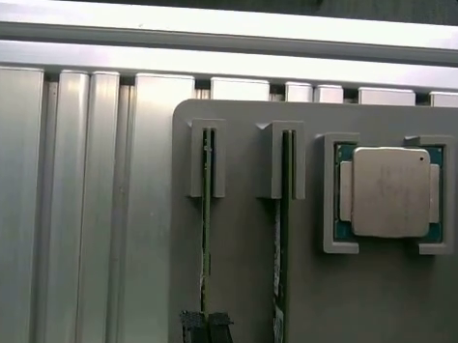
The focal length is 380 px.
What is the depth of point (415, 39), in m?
0.206
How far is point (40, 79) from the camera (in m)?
0.199
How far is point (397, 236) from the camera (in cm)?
18.1
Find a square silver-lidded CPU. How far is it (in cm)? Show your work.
Pixel: (390, 175)
Endpoints: (391, 148), (391, 237)
Apparent size = 237 - 148 = 89 px
Physical size ~ 4.3 cm
Depth = focal length * physical size / apparent size = 380 * 4.3 / 89 = 18.4 cm
